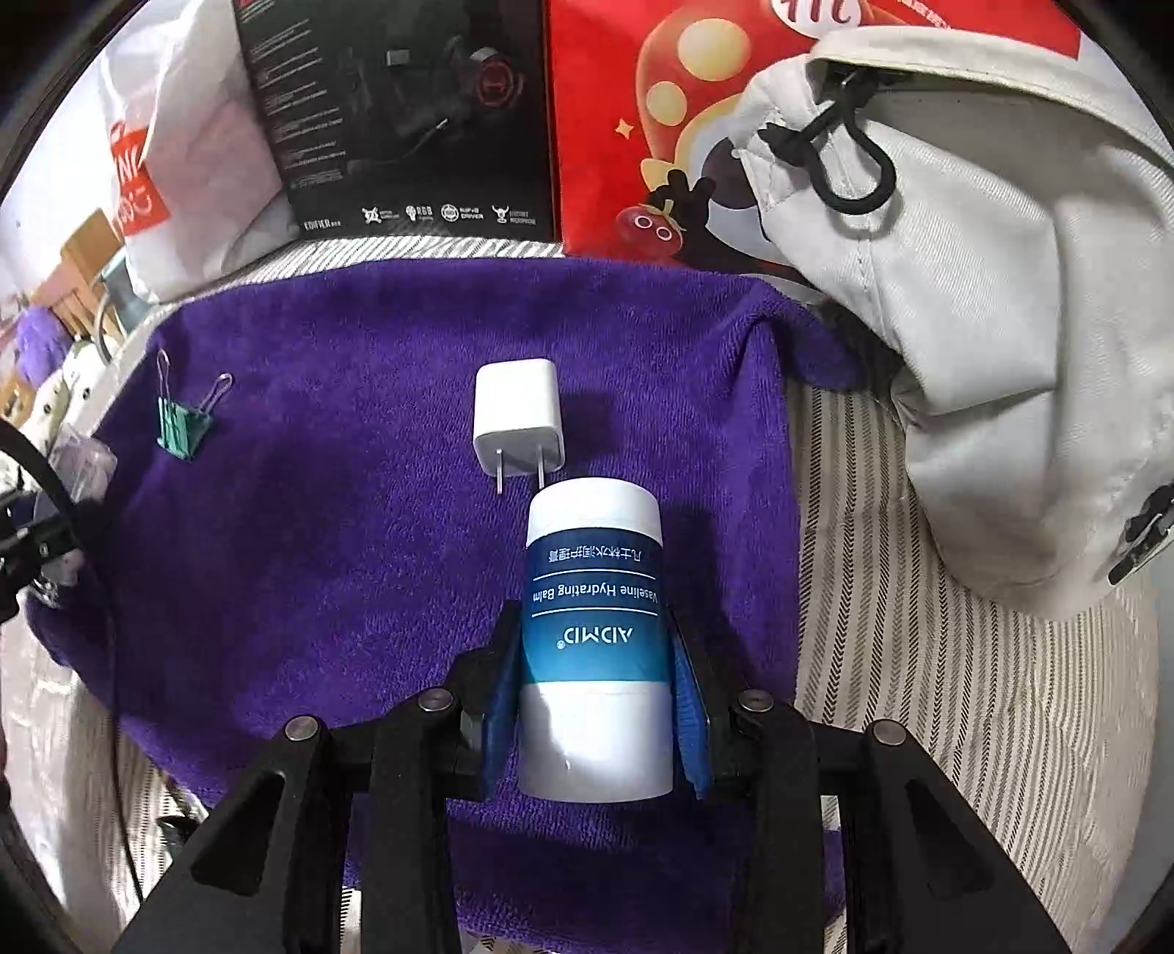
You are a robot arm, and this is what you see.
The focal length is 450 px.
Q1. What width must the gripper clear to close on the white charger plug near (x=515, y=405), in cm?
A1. 2.6 centimeters

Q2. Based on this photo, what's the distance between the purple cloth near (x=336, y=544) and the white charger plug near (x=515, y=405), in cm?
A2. 8.0 centimeters

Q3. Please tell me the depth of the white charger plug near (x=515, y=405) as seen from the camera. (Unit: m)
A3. 0.132 meters

